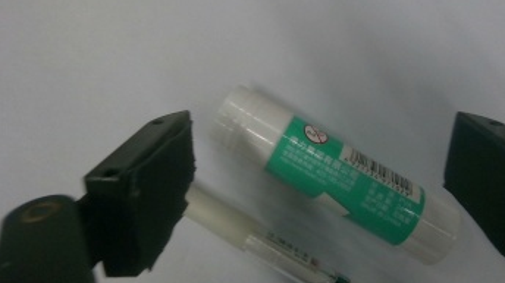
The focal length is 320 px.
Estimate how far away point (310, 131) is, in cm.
12.1
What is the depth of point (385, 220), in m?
0.113
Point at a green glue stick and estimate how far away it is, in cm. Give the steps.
Pixel: (366, 192)
Edges: (221, 108), (452, 242)
Span in pixels = sqrt((452 - 221)^2 + (242 - 108)^2) = 267 px
Real span: about 9.6 cm
Depth = focal length * real span / span in pixels = 320 * 9.6 / 267 = 11.5 cm
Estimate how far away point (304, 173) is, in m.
0.116
